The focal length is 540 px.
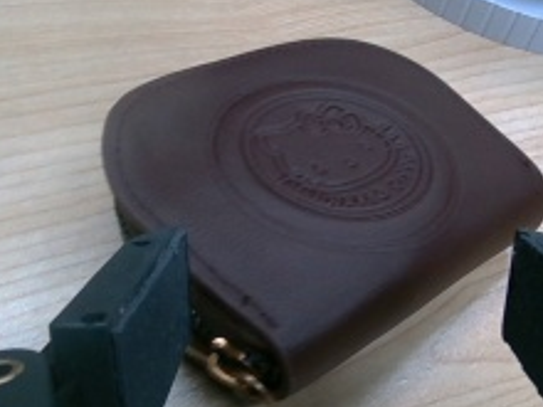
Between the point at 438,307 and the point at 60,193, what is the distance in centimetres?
11.1

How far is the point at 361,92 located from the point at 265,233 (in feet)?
0.21

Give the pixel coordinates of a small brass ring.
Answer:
(230, 366)

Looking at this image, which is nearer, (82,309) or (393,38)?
(82,309)

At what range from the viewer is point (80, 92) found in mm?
183

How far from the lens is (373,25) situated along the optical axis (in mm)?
234

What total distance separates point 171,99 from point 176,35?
0.08 meters

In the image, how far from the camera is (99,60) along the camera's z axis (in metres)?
0.20

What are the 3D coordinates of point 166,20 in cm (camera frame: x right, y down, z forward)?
(-4.1, -7.1, 21.6)

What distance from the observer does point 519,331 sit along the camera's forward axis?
0.305 feet

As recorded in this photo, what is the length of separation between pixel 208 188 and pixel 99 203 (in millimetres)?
47

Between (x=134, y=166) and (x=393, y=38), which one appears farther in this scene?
(x=393, y=38)

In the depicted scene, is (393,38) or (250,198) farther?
(393,38)

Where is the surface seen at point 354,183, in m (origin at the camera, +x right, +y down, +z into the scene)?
(0.020, -0.005, 0.131)

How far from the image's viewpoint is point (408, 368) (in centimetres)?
13.3

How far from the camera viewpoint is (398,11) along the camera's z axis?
0.24 metres

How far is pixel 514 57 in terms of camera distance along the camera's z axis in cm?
23.3

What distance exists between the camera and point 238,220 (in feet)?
0.39
